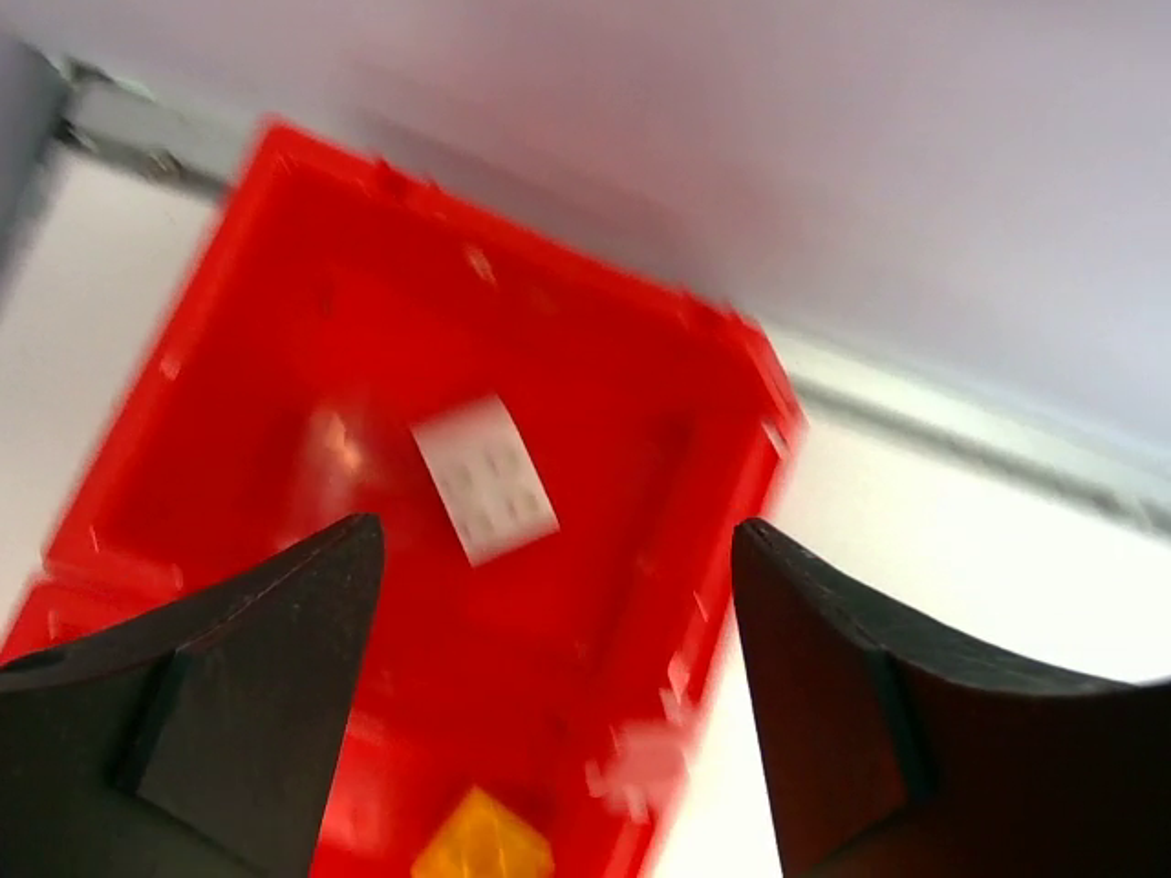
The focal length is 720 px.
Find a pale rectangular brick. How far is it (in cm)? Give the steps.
Pixel: (483, 480)
Opposite edges: (442, 498), (530, 459)
Apparent span = sqrt((530 - 442)^2 + (498 - 459)^2) = 96 px
Real span ≈ 3.2 cm
Distance from the camera = focal length * real span / apparent span = 720 * 3.2 / 96 = 24.0 cm
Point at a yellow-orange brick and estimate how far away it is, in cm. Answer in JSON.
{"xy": [480, 844], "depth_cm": 22.0}
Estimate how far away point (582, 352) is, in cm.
24.4
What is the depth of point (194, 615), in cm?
9.1
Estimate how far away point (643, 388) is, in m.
0.25
